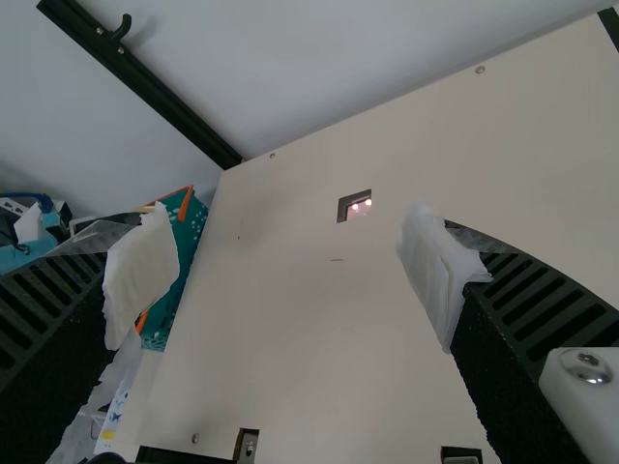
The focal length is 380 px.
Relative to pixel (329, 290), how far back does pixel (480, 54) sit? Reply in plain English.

Pixel (480, 54) sits 8.7 cm further back.

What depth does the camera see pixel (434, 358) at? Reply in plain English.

About 42.8 cm.

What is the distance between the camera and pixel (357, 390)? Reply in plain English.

The depth is 46.1 cm.

